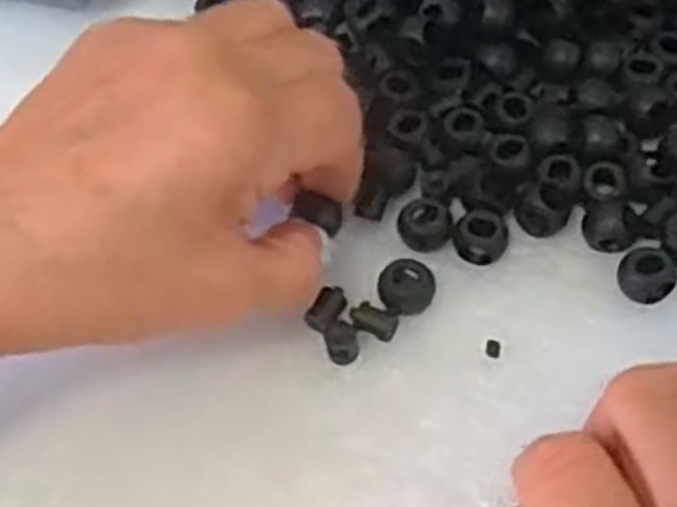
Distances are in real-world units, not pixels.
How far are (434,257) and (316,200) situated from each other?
4.2 cm

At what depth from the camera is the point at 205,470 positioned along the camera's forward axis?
30.0cm

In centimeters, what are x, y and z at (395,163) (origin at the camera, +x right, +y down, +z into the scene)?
(1.9, -3.0, 33.9)

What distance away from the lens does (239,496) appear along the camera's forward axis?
29.4cm

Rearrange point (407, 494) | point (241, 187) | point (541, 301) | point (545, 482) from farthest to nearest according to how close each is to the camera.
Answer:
point (541, 301), point (407, 494), point (241, 187), point (545, 482)

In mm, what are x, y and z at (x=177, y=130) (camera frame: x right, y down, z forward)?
(-38, -29, 243)

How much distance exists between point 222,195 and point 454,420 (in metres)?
0.101

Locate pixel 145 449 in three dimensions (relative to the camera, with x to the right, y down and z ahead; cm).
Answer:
(-5.8, 5.9, 30.7)

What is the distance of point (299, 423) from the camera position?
0.303 meters

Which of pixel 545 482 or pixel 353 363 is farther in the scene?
pixel 353 363

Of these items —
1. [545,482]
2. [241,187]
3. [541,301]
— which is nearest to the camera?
[545,482]

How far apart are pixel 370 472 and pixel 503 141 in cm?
11.9

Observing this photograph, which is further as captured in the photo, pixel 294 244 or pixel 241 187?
pixel 294 244

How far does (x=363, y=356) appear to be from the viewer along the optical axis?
0.311 metres

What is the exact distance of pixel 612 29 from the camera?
1.179 ft

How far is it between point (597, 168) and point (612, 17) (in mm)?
70

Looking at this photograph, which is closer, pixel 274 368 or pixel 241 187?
pixel 241 187

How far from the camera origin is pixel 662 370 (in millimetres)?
242

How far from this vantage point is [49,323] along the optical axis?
0.837 feet

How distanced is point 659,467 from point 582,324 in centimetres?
9.2

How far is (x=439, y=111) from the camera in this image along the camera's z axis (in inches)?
13.66

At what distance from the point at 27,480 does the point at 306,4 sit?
7.63 inches

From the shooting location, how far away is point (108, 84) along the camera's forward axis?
257 millimetres
